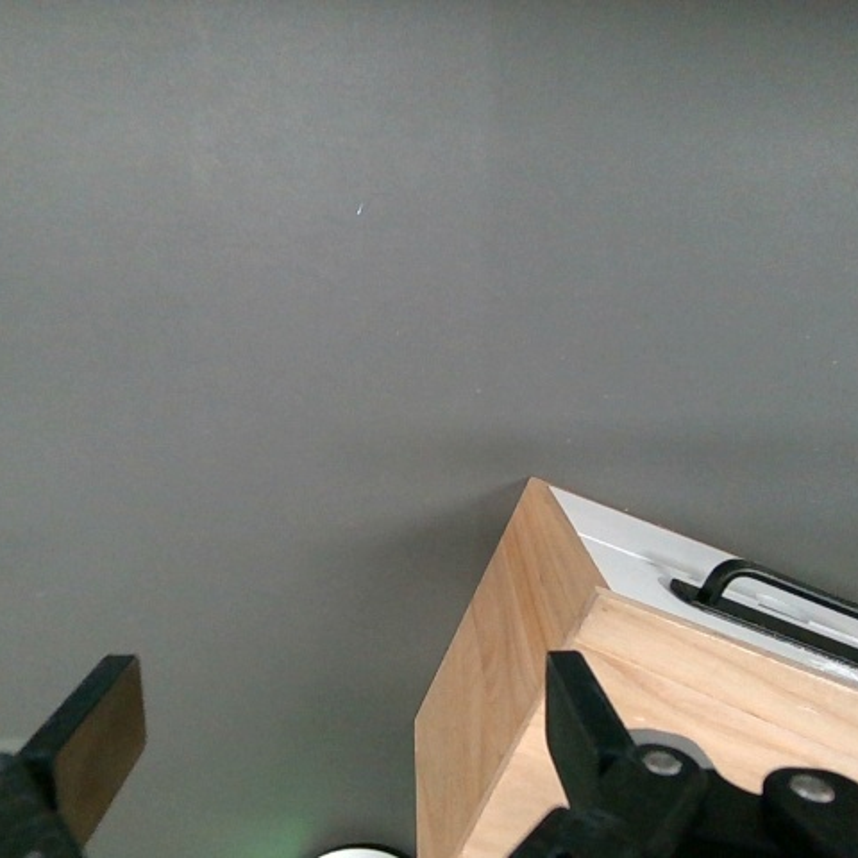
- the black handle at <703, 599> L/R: Right.
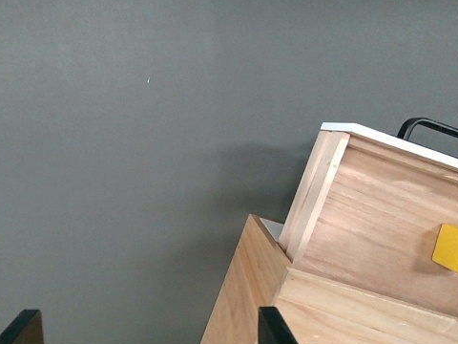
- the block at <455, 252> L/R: Right.
